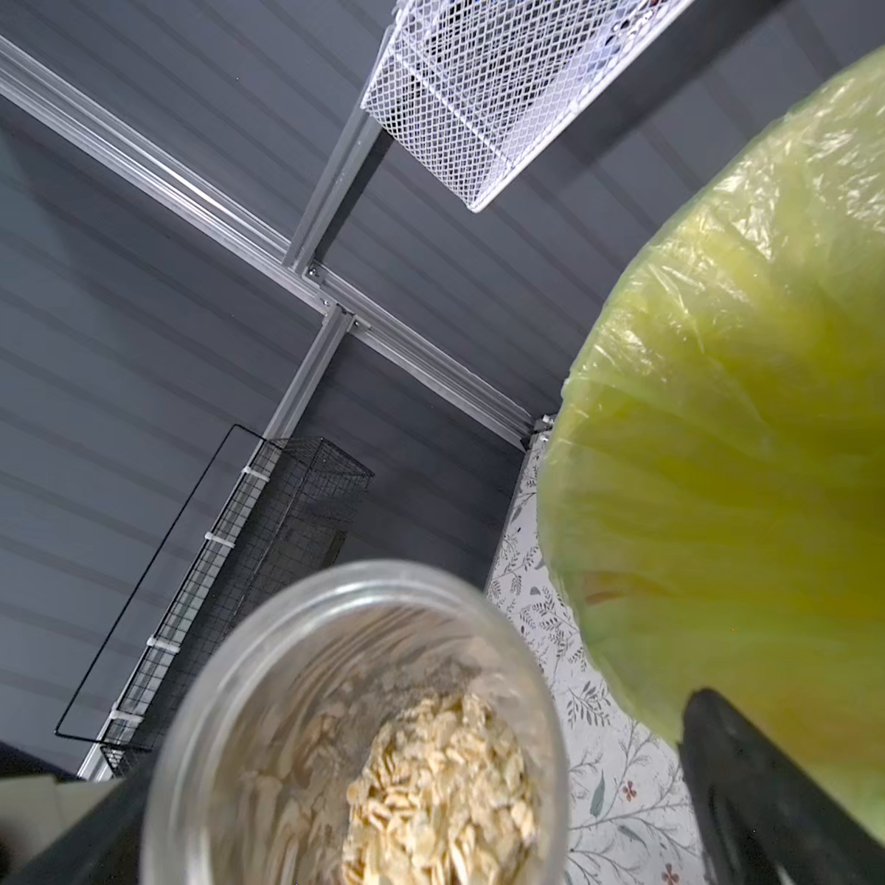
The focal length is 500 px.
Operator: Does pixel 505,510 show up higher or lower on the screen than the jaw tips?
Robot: higher
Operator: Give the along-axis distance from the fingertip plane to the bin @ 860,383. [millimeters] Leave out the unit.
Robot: 176
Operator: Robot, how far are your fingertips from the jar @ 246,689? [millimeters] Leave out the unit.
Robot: 45
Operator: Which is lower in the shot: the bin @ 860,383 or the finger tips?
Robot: the finger tips
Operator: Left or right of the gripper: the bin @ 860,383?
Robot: right
